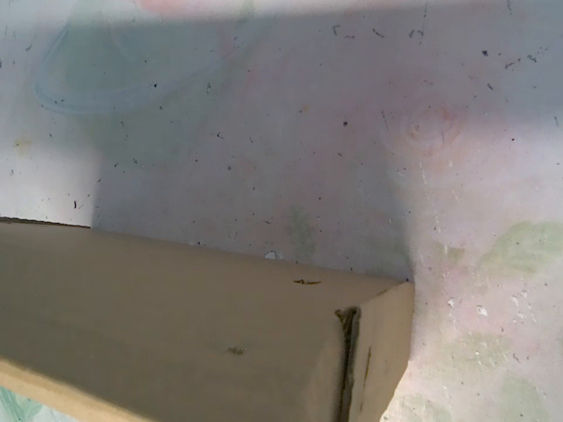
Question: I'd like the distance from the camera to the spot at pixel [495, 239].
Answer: It's about 23.8 cm away.

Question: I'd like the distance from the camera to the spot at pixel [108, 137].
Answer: It's about 37.0 cm away.

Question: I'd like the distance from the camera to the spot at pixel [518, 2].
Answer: It's about 23.9 cm away.

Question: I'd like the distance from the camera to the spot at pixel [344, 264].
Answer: It's about 27.5 cm away.

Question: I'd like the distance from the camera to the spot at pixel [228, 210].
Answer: It's about 31.5 cm away.

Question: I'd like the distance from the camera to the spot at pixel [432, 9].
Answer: It's about 26.0 cm away.

